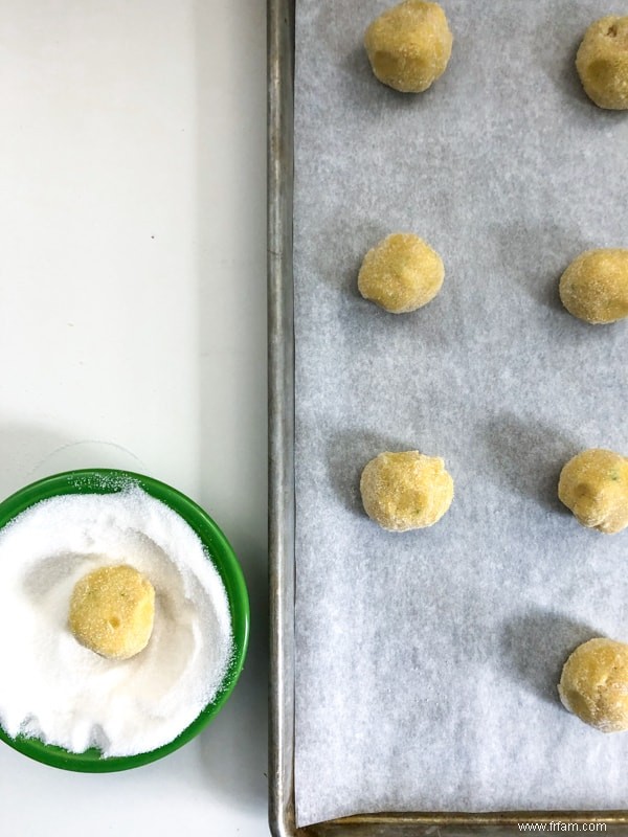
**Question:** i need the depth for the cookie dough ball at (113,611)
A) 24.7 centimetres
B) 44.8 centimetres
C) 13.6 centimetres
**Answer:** B)

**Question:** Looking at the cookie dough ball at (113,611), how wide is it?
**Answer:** 3.2 centimetres

